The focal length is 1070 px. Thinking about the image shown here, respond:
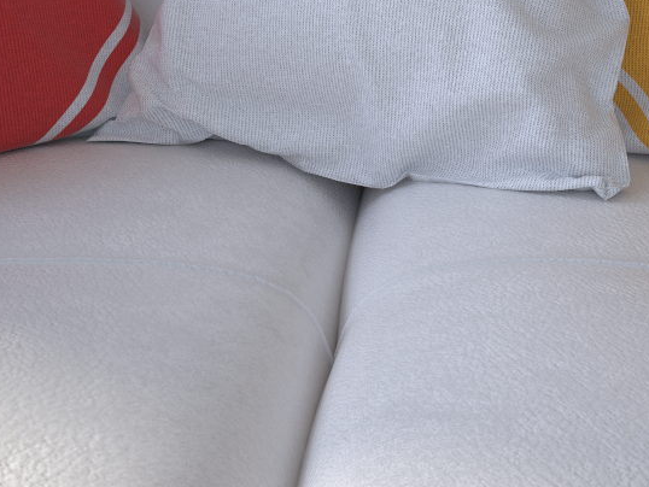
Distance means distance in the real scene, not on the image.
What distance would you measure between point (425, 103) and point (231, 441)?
16.3 inches

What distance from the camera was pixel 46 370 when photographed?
643 mm

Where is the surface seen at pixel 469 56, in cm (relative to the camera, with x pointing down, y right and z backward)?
(-16, 12, -90)

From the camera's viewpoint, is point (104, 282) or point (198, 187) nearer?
point (104, 282)

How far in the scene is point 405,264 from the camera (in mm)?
820

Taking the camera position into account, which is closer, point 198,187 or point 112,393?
point 112,393

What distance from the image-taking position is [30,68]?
1.02 metres

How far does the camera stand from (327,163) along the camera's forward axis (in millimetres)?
1018

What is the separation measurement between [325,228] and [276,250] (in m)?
0.10

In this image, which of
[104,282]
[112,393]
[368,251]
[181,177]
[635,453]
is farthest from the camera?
[181,177]

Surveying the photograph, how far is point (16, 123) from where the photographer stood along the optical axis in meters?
1.03

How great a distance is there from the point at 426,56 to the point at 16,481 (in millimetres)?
525

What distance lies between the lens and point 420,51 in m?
0.92

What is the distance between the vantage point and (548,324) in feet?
2.20

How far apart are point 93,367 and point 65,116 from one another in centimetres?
46

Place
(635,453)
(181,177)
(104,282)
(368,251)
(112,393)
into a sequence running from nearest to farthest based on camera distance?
(635,453) → (112,393) → (104,282) → (368,251) → (181,177)

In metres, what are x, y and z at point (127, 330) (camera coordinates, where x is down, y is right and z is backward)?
(0.06, -0.13, -0.70)

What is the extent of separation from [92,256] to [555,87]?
400mm

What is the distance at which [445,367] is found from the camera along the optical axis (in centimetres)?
64

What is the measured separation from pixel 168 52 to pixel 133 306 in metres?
0.36

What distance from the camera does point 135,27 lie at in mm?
1109

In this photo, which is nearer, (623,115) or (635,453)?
(635,453)

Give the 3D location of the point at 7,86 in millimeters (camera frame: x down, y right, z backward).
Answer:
(-144, -288, -1013)
